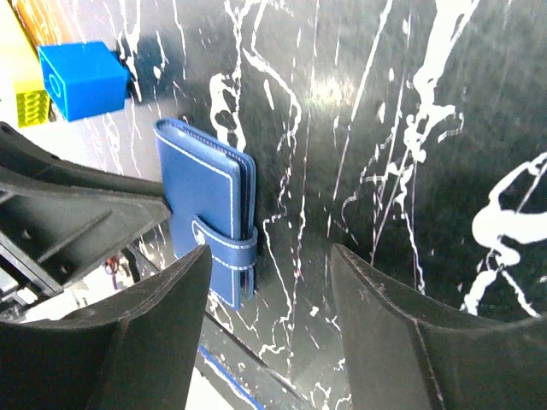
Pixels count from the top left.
From the image, the width of the blue toy block at <86, 80> is estimated at 0.056 m.
